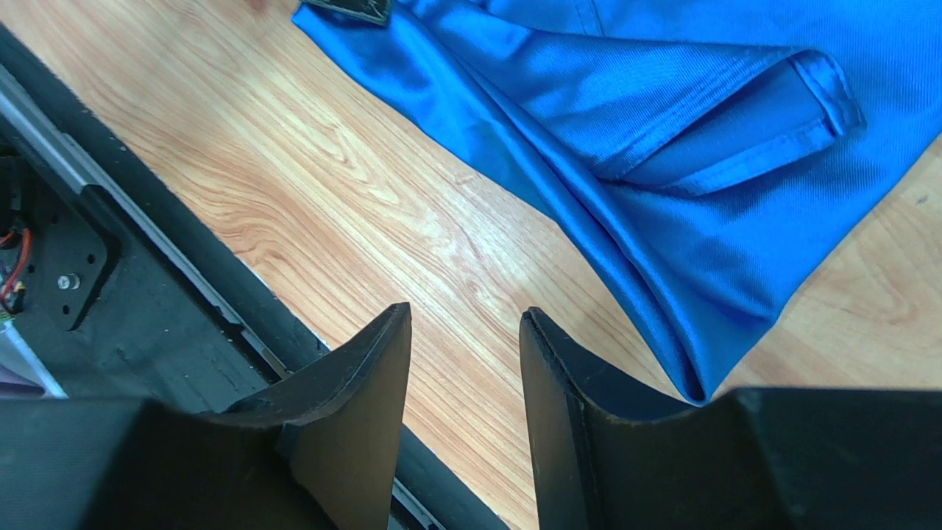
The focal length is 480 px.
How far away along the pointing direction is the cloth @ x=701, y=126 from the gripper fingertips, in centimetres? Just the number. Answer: 5.8
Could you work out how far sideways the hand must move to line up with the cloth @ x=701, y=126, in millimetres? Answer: right 82
